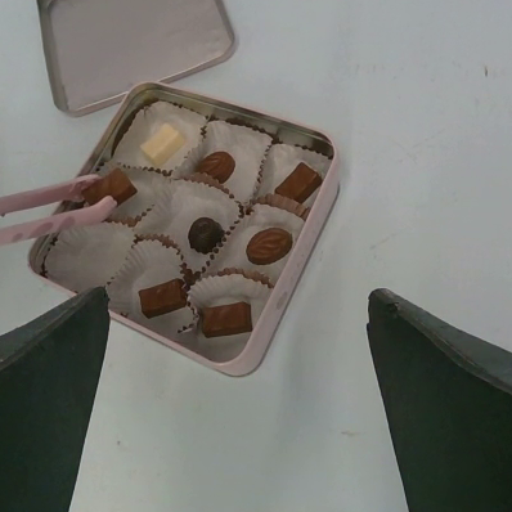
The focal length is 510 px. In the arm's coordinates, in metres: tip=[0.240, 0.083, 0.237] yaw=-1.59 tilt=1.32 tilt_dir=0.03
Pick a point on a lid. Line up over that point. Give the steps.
Lid: at (138, 18)
Going straight down, the gripper lands at: (302, 395)
Error right in the picture: about -0.146 m
Error up in the picture: about 0.373 m
Picture right, in the arm's axes = (cos(yaw), sin(yaw)) = (cos(-1.59), sin(-1.59)) = (-0.019, -1.000)
Picture up, in the arm's axes = (-sin(yaw), cos(yaw)) = (1.000, -0.019)
Move = error right * picture right + error up * picture up = -0.146 * (-0.019, -1.000) + 0.373 * (1.000, -0.019) = (0.376, 0.139) m
Goal = tip + move = (0.240, 0.083) + (0.376, 0.139) = (0.616, 0.222) m
Length of the move = sqrt(0.376^2 + 0.139^2) = 0.401 m
Lined up to begin with (within 0.02 m)? 0.401 >= 0.02, so no
